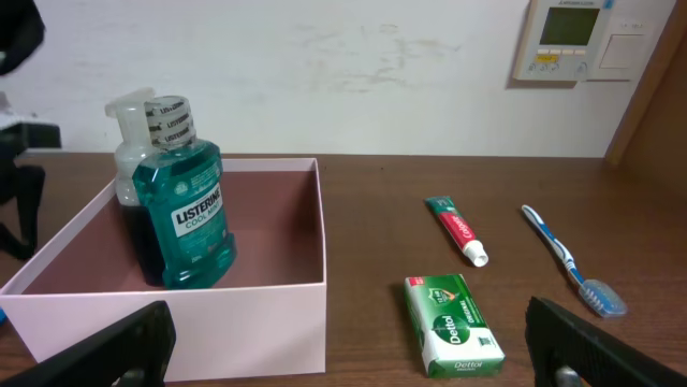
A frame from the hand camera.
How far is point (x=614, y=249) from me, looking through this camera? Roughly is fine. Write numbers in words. Four hundred eleven millimetres.
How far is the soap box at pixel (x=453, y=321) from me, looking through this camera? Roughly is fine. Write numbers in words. Two hundred seventy-three millimetres.
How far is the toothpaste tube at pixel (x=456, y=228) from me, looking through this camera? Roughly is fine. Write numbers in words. Four hundred six millimetres.
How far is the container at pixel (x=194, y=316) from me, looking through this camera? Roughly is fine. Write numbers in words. Two hundred fifteen millimetres.
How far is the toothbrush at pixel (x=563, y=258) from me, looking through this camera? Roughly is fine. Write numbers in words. Three hundred seventy-eight millimetres.
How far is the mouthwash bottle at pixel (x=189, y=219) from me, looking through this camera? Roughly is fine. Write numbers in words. Two hundred eighty-four millimetres.
